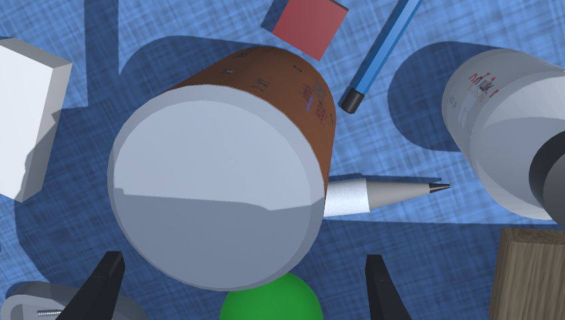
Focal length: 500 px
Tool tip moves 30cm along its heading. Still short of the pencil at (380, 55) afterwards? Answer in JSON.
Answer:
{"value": false}
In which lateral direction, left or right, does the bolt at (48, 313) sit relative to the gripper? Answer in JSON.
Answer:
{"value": "left"}
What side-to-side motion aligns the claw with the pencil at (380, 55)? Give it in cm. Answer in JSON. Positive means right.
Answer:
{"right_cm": 5.5}
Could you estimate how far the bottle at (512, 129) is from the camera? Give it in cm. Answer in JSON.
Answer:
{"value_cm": 16.5}
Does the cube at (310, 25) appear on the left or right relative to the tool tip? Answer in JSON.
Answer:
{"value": "right"}
